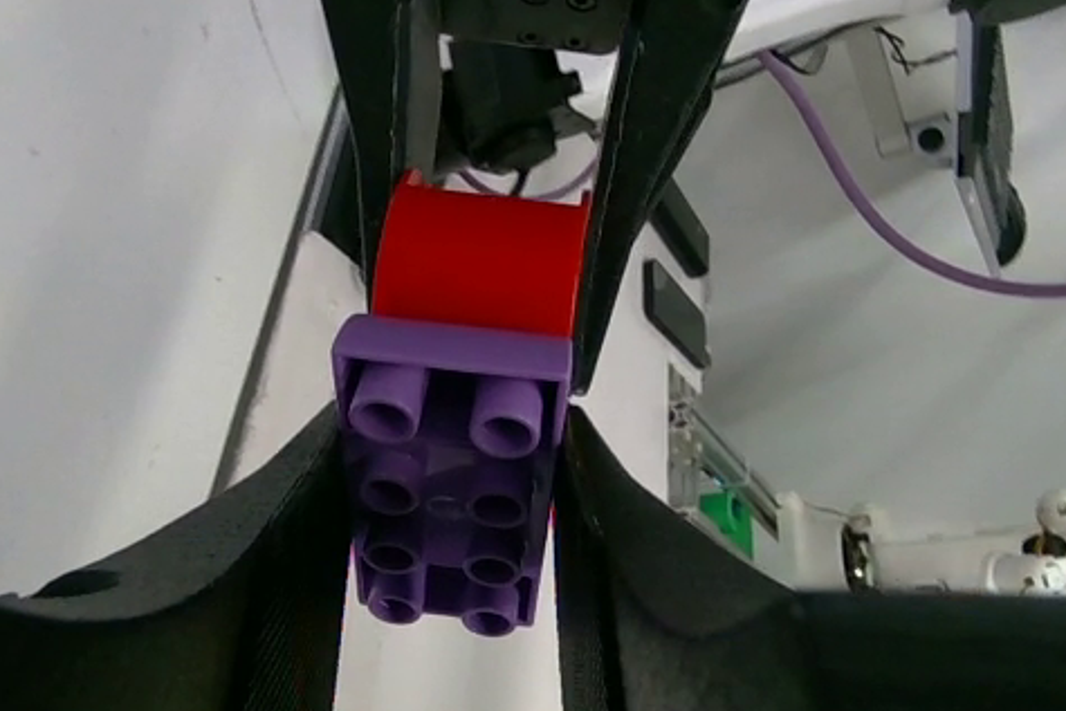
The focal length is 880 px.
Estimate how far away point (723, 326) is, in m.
1.399
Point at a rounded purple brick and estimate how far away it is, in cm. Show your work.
Location: (387, 409)
Opposite edges: (379, 443), (394, 366)
Size in pixels = √((394 - 379)² + (443 - 366)²) = 78 px
Actual size ≈ 1.1 cm
Depth = focal length · actual size / size in pixels = 880 · 1.1 / 78 = 12.4 cm
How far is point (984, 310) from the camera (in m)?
1.278
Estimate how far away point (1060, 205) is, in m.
1.073
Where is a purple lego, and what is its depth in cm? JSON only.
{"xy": [452, 411], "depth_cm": 12.4}
